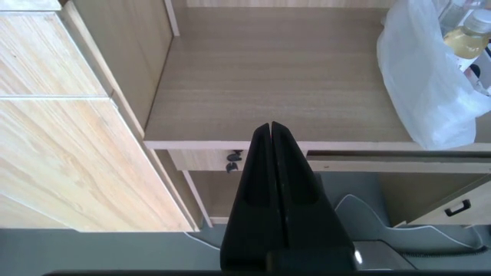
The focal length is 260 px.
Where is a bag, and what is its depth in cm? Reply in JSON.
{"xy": [426, 77], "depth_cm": 43.6}
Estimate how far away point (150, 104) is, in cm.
53.9
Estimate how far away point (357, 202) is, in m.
1.19
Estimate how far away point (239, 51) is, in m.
0.64
